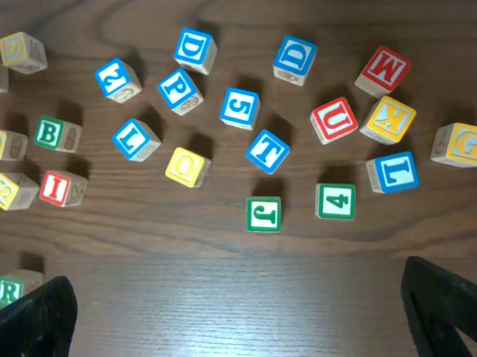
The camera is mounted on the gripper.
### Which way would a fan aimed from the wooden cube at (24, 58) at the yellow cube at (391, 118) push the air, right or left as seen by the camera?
right

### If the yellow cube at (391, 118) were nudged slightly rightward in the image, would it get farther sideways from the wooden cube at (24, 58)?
yes

